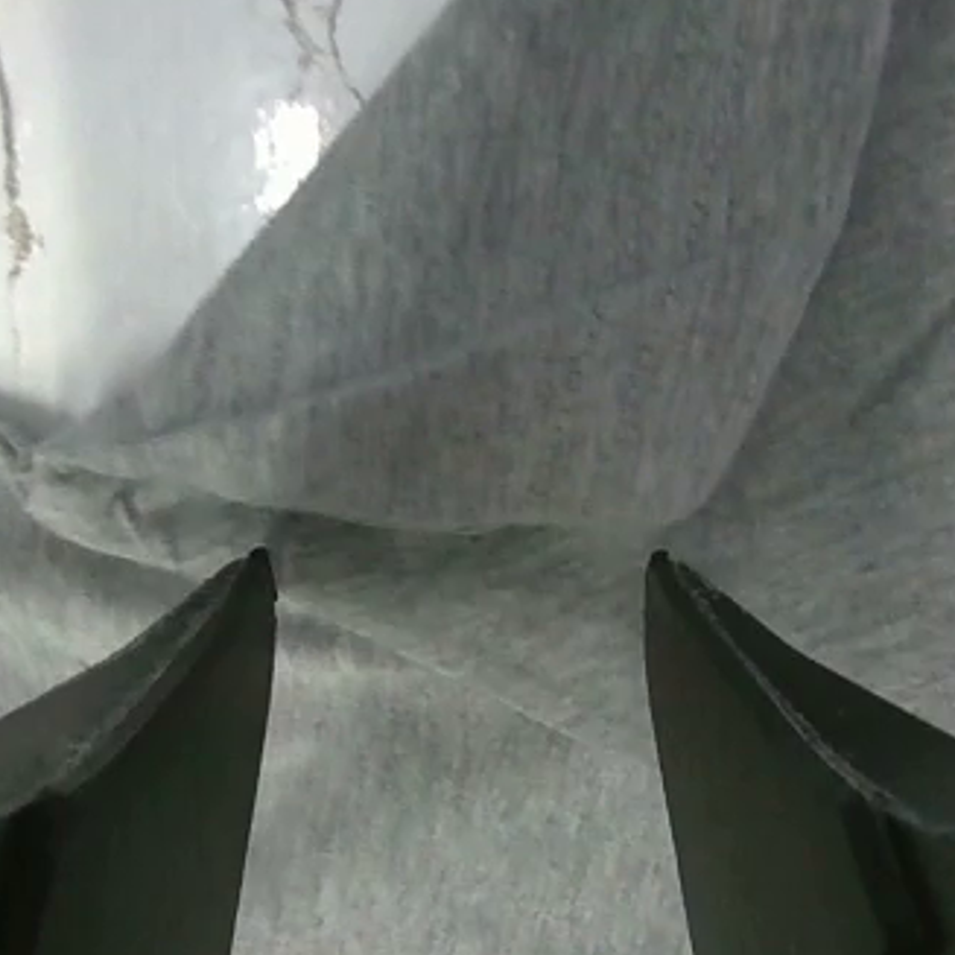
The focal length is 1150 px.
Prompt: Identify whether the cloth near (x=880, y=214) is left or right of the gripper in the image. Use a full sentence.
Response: For alignment with the cloth near (x=880, y=214), the direction of travel is right.

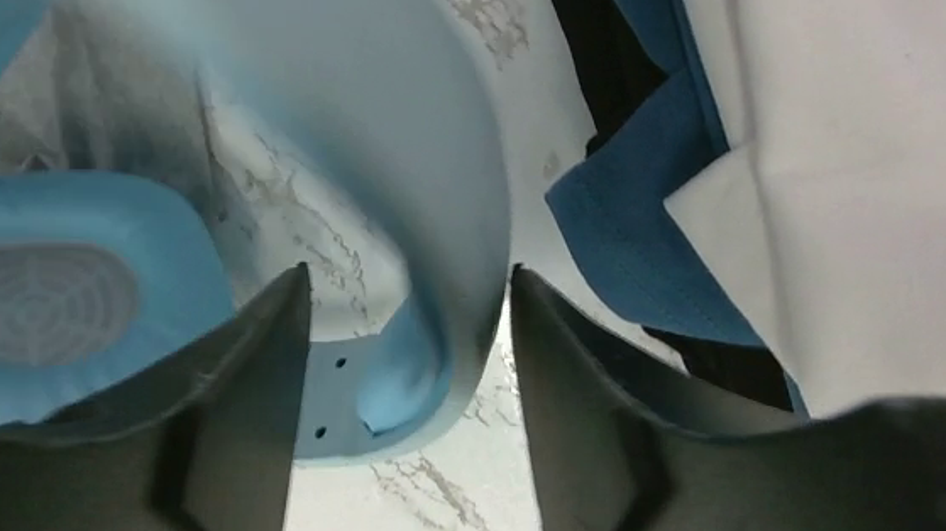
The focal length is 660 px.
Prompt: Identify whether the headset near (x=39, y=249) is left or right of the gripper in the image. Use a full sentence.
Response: For alignment with the headset near (x=39, y=249), the direction of travel is left.

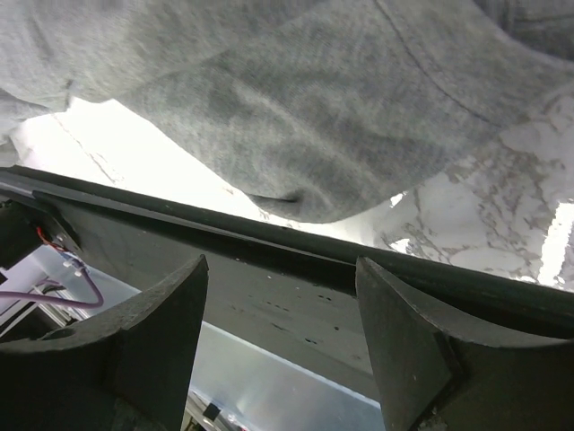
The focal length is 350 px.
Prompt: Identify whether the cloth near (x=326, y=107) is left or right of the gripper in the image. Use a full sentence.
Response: For alignment with the cloth near (x=326, y=107), the direction of travel is right.

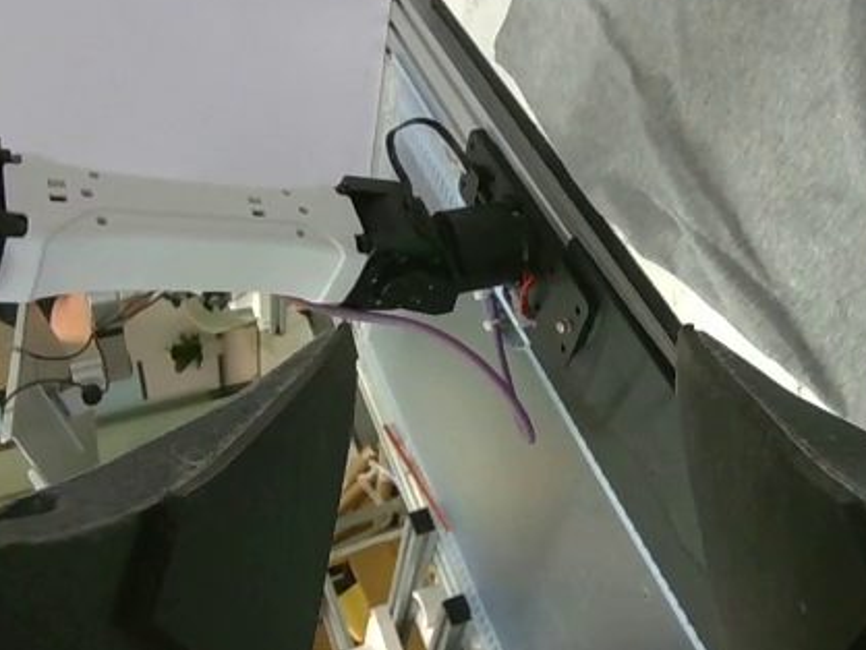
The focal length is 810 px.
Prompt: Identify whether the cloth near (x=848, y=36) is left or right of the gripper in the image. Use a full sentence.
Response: For alignment with the cloth near (x=848, y=36), the direction of travel is right.

